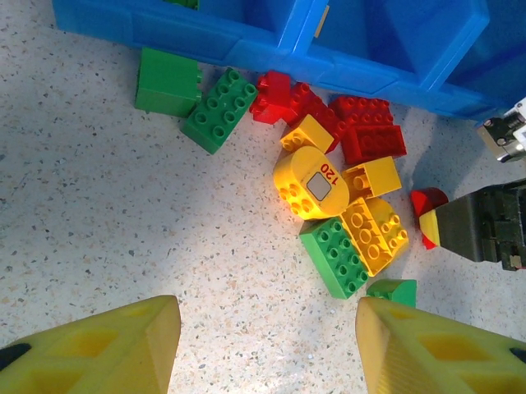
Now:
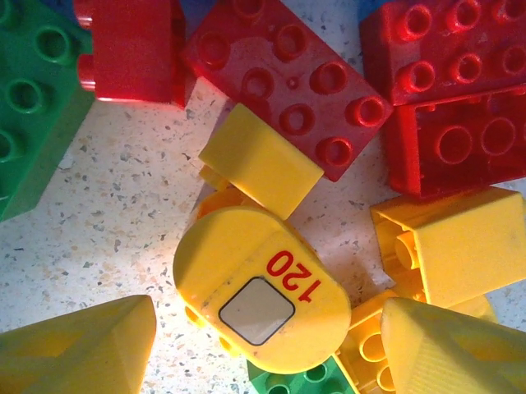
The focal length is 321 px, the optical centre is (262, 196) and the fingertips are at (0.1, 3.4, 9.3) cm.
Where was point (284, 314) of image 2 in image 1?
[328, 189]
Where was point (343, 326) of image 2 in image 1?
[347, 196]
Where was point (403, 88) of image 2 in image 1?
[349, 120]
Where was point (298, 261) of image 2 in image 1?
[330, 168]
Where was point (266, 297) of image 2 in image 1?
[321, 181]
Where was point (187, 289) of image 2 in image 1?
[295, 173]
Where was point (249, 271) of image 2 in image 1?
[315, 169]
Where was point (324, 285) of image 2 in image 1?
[339, 179]
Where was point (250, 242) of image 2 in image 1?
[315, 158]
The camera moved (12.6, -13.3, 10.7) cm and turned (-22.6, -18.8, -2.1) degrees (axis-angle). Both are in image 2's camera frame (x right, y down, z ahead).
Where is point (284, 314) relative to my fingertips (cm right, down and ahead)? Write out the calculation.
Match in image 1: (328, 189)
Lens distortion: small
With the camera's turn undone = (328, 189) rotated by (22.6, 18.8, 2.1) degrees = (469, 47)
Disparity in y = 47 - 314 = -267 px
Pixels from centre = 47 - 196 = -149 px
Depth = (focal length * move down - pixels from centre * move ahead) / disparity = (321 * (-13.3) - (-149) * 10.7) / (-267) = (-4269.3 - (-1594.3)) / (-267) = -2675 / (-267) = 10.0 cm
Right of the camera = (x - centre x) * depth / focal length = (284 - 262) * 10.0 / 321 = 0.7 cm
Down from the camera = (y - centre y) * depth / focal length = (314 - 196) * 10.0 / 321 = 3.7 cm
Offset = (right, down, depth) - fingertips = (0.7, 3.7, 10.0) - (0.1, 3.4, 9.3) = (0.6, 0.3, 0.7) cm
If I closed now, would that point be between the fingertips? maybe
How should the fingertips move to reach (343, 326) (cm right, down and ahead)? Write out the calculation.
Match in image 1: (347, 196)
Lens distortion: small
With the camera's turn undone = (347, 196) rotated by (22.6, 18.8, 2.1) degrees = (494, 56)
Disparity in y = 56 - 326 = -270 px
Pixels from centre = 56 - 196 = -140 px
Depth = (focal length * move down - pixels from centre * move ahead) / disparity = (321 * (-13.3) - (-140) * 10.7) / (-270) = (-4269.3 - (-1498)) / (-270) = -2771.3 / (-270) = 10.3 cm
Right of the camera = (x - centre x) * depth / focal length = (343 - 262) * 10.3 / 321 = 2.6 cm
Down from the camera = (y - centre y) * depth / focal length = (326 - 196) * 10.3 / 321 = 4.2 cm
Offset = (right, down, depth) - fingertips = (2.6, 4.2, 10.3) - (0.1, 3.4, 9.3) = (2.5, 0.8, 1.0) cm
If I closed now, would that point be between the fingertips? maybe
